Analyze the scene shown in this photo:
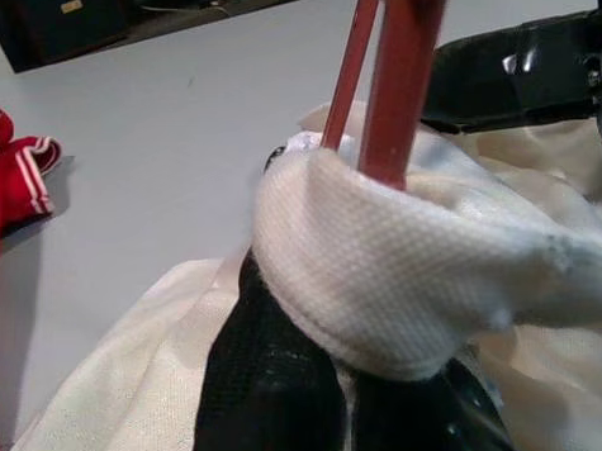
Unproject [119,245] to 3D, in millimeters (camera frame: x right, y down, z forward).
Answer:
(-102, 11, 284)

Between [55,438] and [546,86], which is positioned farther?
[546,86]

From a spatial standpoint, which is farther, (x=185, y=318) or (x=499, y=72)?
(x=499, y=72)

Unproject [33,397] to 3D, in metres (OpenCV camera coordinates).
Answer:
(-0.109, 0.070, 0.206)

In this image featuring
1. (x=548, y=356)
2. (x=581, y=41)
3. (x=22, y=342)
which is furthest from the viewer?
(x=22, y=342)

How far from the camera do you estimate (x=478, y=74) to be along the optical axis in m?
0.17

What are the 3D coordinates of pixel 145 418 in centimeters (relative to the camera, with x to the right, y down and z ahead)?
(-3.1, 3.9, 10.2)

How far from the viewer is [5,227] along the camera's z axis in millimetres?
329

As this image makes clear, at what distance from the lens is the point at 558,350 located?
0.12 m

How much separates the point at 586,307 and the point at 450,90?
0.13m

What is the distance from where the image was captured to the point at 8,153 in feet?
1.10

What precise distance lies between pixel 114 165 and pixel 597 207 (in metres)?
0.31

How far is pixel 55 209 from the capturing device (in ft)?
1.11

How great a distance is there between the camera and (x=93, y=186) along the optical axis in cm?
35.5

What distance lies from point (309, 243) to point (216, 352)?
0.062 ft

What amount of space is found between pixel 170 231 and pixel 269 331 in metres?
0.23

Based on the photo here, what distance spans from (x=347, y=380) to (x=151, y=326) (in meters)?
0.10

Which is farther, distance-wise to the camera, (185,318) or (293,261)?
(185,318)

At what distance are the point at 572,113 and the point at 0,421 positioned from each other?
0.24 meters

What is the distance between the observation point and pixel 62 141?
44.0 centimetres

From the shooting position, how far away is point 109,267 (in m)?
0.27

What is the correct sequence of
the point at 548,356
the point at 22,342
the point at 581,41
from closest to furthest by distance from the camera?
the point at 548,356, the point at 581,41, the point at 22,342

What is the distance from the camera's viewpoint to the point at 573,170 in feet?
0.68
